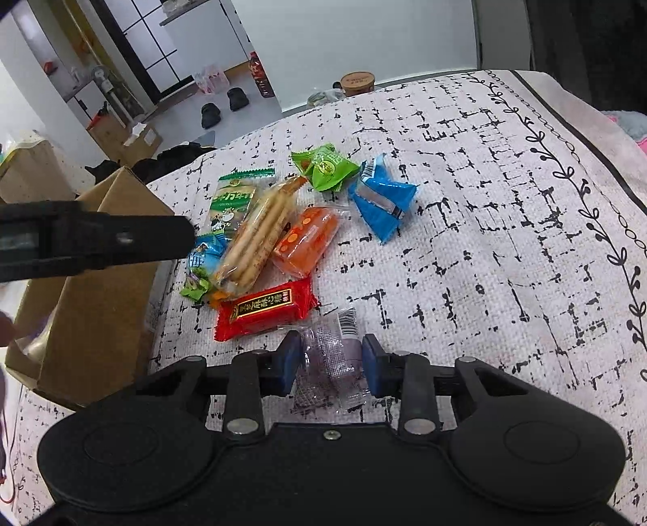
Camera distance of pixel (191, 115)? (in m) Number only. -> 1.811
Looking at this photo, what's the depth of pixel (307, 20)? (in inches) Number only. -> 34.5
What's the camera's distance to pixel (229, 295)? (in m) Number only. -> 0.191
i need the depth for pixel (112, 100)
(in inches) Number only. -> 77.6
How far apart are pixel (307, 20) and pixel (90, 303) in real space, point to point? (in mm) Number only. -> 1209
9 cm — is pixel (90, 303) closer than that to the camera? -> No.
